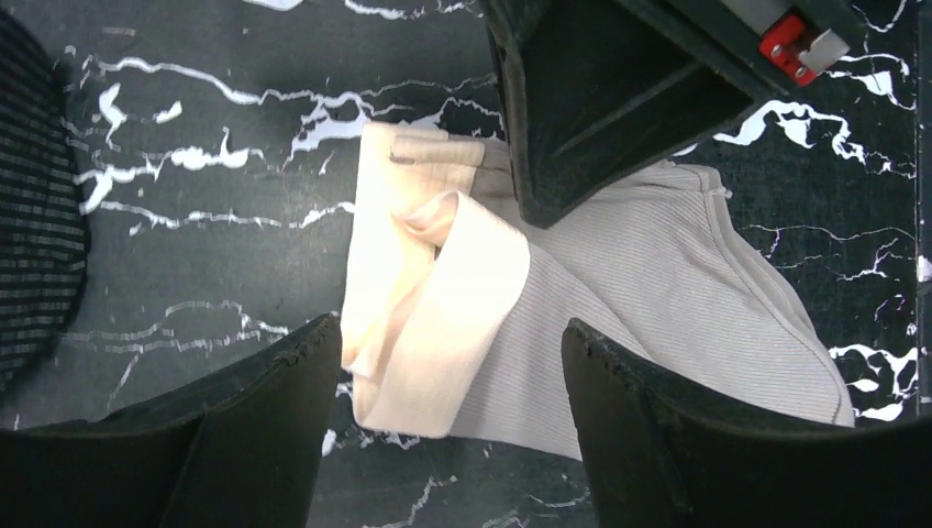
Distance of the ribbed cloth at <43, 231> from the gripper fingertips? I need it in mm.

Around 148 mm.

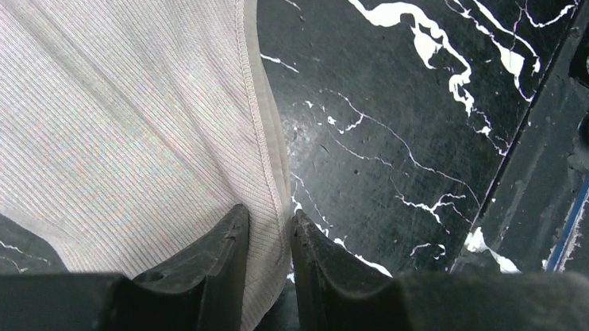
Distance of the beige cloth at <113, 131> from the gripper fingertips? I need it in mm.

Around 71 mm.

